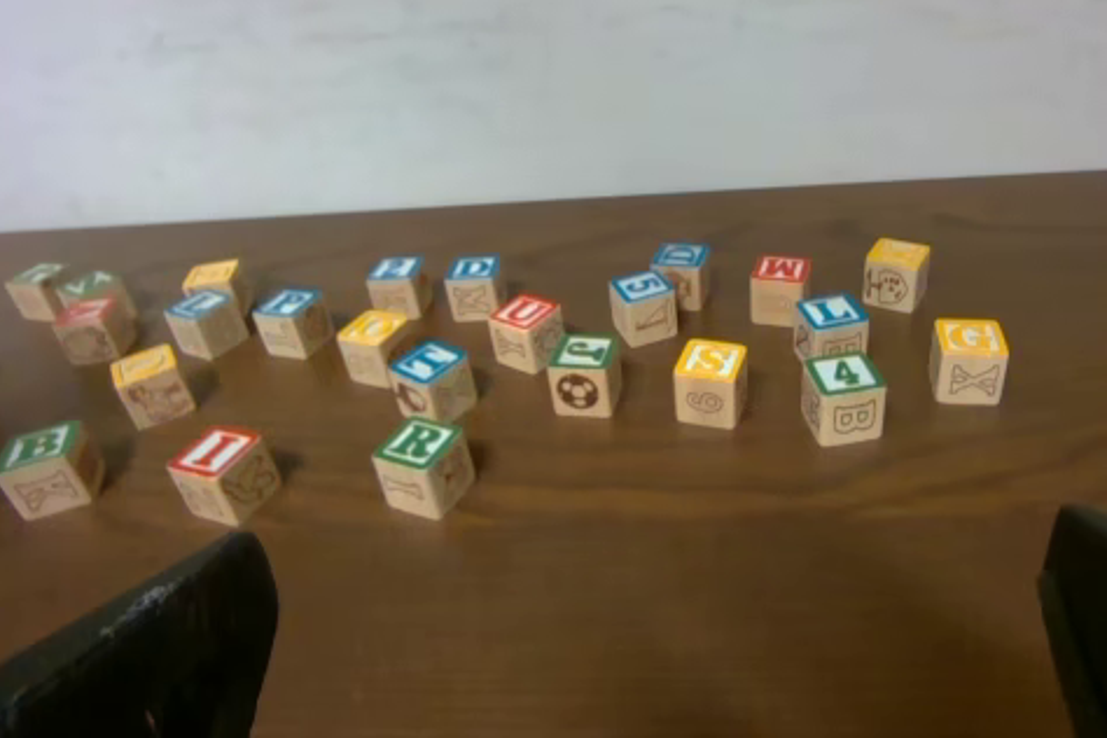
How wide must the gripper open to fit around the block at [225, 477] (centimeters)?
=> 4.4 cm
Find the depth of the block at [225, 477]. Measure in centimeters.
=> 32.7 cm
